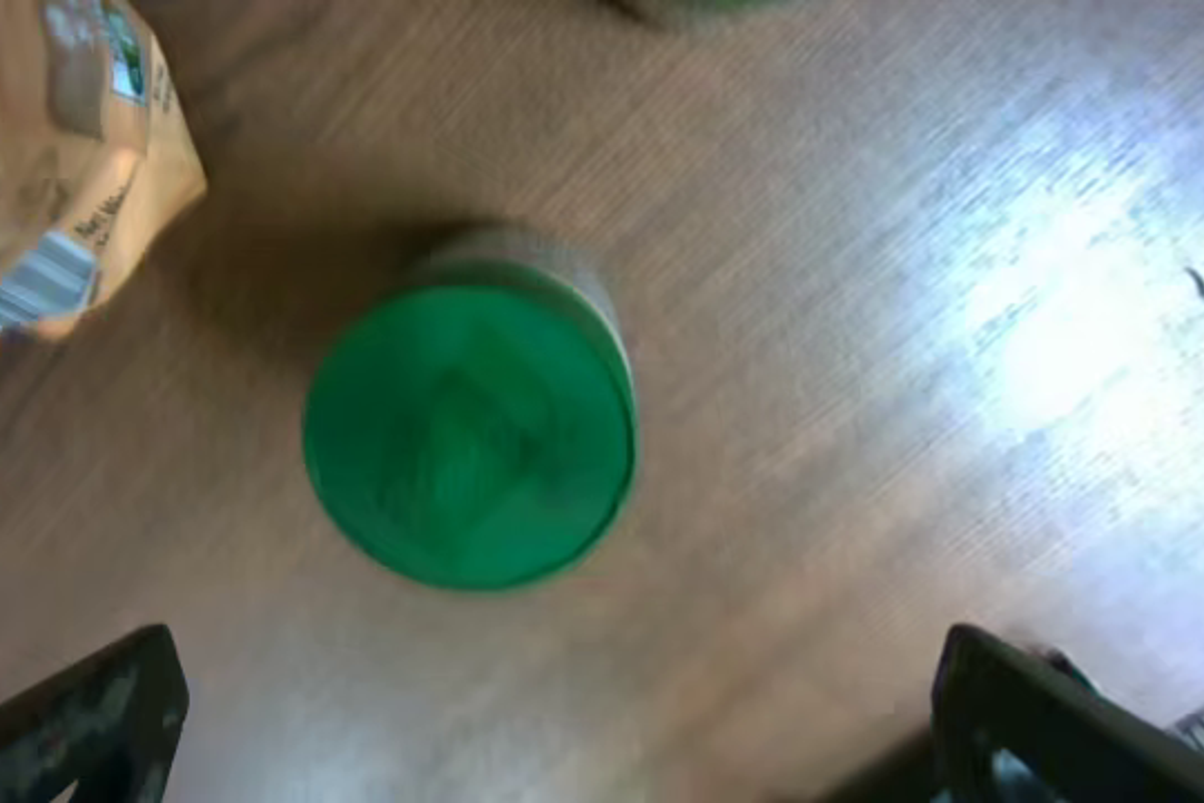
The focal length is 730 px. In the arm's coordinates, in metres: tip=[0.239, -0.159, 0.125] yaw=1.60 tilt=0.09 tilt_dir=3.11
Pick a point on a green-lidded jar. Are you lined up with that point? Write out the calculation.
Green-lidded jar: pixel (471, 409)
Spot straight below the gripper: (565, 487)
Offset right in the picture ≈ -0.018 m
Offset up in the picture ≈ 0.017 m
Picture right, in the arm's axes = (cos(yaw), sin(yaw)) = (cos(1.60), sin(1.60)) = (-0.029, 1.000)
Picture up, in the arm's axes = (-sin(yaw), cos(yaw)) = (-1.000, -0.029)
Move = offset right · picture right + offset up · picture up = -0.018 · (-0.029, 1.000) + 0.017 · (-1.000, -0.029) = (-0.016, -0.018) m
New position = tip + move = (0.239, -0.159) + (-0.016, -0.018) = (0.223, -0.177) m
Distance to move = √((-0.016)² + (-0.018)²) = 0.024 m
Lined up (within 0.02 m)? 0.024 ≥ 0.02, so no
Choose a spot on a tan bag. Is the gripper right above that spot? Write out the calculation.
Tan bag: pixel (30, 168)
Spot straight below the gripper: (565, 487)
Offset right in the picture ≈ -0.103 m
Offset up in the picture ≈ 0.060 m
Picture right, in the arm's axes = (cos(yaw), sin(yaw)) = (cos(1.60), sin(1.60)) = (-0.029, 1.000)
Picture up, in the arm's axes = (-sin(yaw), cos(yaw)) = (-1.000, -0.029)
Move = offset right · picture right + offset up · picture up = -0.103 · (-0.029, 1.000) + 0.060 · (-1.000, -0.029) = (-0.057, -0.105) m
New position = tip + move = (0.239, -0.159) + (-0.057, -0.105) = (0.182, -0.264) m
Distance to move = √((-0.057)² + (-0.105)²) = 0.119 m
Lined up (within 0.02 m)? 0.119 ≥ 0.02, so no
